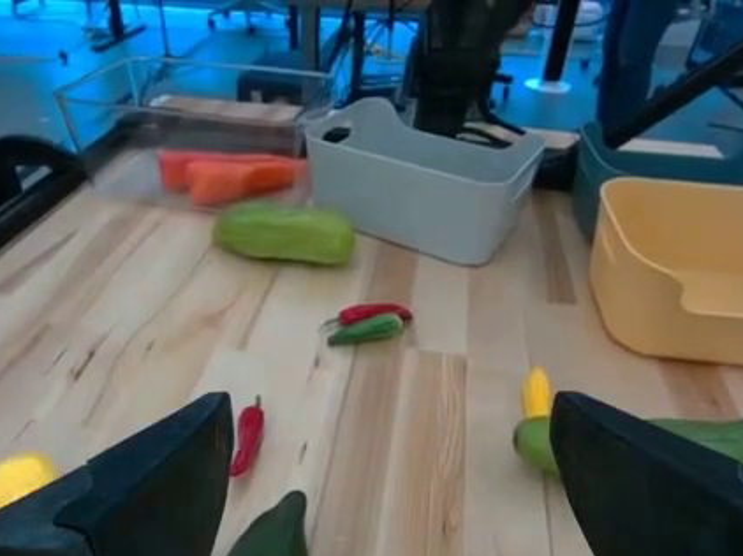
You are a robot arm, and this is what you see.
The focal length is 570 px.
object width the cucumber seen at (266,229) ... 4.4 centimeters
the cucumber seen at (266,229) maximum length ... 11.7 centimeters
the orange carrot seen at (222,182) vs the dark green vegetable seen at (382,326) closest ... the dark green vegetable
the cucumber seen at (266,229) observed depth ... 46.9 centimeters
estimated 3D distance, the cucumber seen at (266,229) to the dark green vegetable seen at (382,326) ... 13.5 centimeters
